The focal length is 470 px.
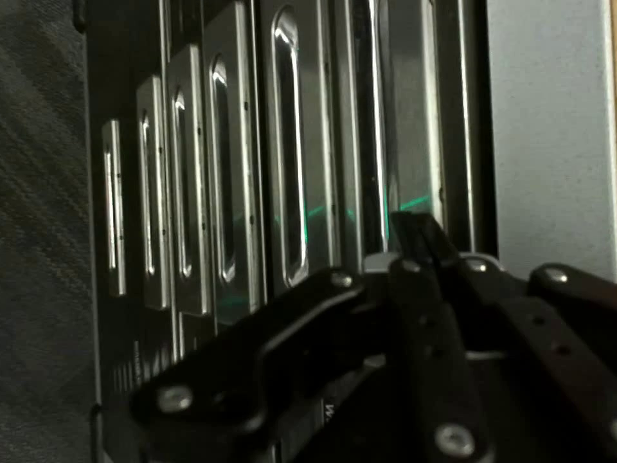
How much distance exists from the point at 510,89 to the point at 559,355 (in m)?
0.100

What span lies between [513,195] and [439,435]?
0.347 feet

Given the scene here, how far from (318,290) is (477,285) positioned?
0.039 meters

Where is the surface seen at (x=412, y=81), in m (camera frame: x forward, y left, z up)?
(0.164, -0.037, 0.053)

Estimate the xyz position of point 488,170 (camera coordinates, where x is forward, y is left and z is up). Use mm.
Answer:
(157, -61, 21)

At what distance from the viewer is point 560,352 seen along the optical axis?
0.082 metres

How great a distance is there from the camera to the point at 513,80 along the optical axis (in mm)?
148

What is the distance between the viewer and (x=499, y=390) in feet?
0.268

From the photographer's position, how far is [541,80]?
0.465 feet

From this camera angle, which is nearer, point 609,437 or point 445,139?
point 609,437

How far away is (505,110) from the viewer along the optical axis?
0.151 metres

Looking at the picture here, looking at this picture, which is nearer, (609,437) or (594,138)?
(609,437)

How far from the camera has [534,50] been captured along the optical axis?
0.143m

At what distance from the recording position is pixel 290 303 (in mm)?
108

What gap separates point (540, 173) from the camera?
143 millimetres

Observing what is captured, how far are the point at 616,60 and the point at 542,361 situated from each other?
9.7cm

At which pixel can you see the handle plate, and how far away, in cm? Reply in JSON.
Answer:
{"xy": [410, 128], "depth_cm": 16.4}

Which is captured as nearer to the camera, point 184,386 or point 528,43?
point 184,386
